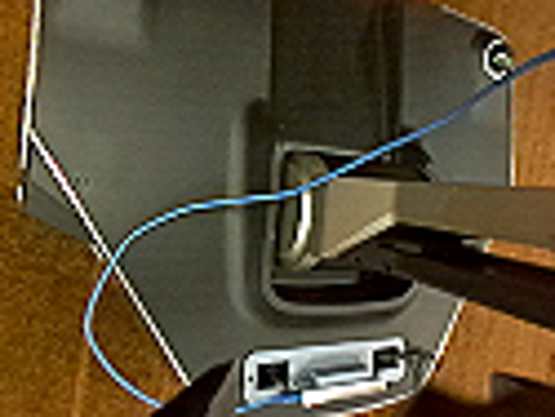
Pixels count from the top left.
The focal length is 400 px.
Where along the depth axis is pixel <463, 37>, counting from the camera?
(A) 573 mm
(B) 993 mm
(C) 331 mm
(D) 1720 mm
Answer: (A) 573 mm
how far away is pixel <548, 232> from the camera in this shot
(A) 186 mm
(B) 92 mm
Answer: (A) 186 mm
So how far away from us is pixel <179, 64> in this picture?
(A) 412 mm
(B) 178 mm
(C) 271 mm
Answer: (A) 412 mm
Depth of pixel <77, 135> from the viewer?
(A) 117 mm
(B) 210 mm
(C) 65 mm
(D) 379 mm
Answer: (D) 379 mm
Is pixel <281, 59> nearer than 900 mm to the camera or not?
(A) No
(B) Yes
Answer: (B) Yes
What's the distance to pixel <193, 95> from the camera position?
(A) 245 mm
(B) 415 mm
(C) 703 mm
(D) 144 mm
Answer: (B) 415 mm
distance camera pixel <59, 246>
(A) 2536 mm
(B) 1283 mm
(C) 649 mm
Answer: (C) 649 mm
